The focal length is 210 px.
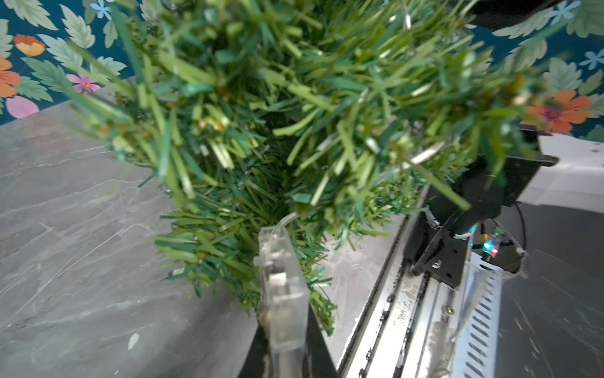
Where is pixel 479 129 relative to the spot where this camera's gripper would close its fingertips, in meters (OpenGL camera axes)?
(0.052, 0.066, 0.037)

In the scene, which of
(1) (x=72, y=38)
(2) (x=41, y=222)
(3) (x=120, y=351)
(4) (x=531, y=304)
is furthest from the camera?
(1) (x=72, y=38)

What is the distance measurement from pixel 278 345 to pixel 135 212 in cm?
34.7

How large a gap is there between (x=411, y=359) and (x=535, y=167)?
22.2cm

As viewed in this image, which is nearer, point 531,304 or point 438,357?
point 438,357

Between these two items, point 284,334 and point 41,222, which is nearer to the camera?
point 284,334

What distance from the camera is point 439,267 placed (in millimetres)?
285

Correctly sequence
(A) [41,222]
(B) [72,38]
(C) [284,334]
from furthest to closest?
(B) [72,38], (A) [41,222], (C) [284,334]

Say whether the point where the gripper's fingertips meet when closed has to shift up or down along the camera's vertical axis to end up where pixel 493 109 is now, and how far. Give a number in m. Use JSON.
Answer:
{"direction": "up", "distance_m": 0.070}

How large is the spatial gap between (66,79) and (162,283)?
1.771 ft

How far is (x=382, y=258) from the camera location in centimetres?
30.5

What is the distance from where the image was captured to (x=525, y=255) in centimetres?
31.2

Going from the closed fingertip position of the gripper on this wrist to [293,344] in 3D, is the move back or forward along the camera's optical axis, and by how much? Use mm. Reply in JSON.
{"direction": "back", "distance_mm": 29}

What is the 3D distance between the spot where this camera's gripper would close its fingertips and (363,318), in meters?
0.208

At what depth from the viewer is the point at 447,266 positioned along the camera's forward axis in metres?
0.286

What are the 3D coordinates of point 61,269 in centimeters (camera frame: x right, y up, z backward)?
(-29.2, -9.3, -26.7)

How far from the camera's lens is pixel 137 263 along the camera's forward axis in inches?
10.91

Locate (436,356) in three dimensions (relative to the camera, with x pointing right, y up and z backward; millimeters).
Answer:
(162, -174, -236)

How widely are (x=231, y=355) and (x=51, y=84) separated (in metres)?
0.653

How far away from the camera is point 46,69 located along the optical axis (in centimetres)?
45.4

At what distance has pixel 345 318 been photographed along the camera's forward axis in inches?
10.07

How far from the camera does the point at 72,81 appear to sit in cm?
49.0

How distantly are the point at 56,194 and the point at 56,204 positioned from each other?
0.85 inches

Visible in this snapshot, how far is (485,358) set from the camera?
238 millimetres

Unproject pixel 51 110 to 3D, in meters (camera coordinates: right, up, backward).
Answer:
(-0.512, 0.160, -0.449)

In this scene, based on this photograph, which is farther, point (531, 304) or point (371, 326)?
point (531, 304)

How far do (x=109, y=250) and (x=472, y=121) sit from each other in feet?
1.257
